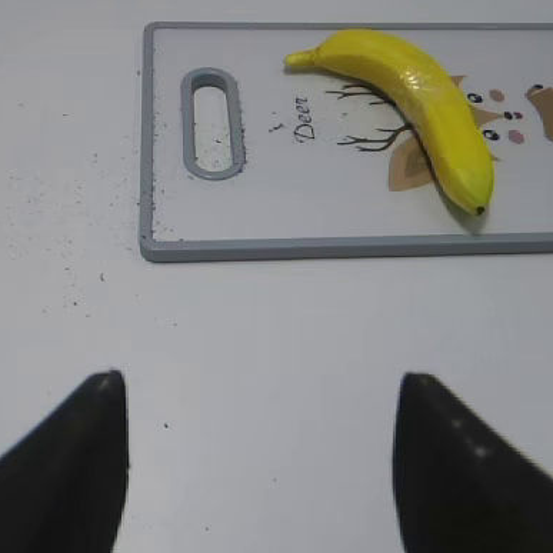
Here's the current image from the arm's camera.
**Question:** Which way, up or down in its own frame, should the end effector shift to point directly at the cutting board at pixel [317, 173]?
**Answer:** down

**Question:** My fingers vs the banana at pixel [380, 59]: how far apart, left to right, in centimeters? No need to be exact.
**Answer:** 9 centimeters right

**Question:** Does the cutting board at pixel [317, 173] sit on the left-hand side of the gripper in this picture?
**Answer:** no

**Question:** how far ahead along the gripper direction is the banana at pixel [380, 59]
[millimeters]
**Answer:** 394 millimeters

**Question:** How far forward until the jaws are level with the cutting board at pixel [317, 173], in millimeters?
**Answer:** 337 millimeters

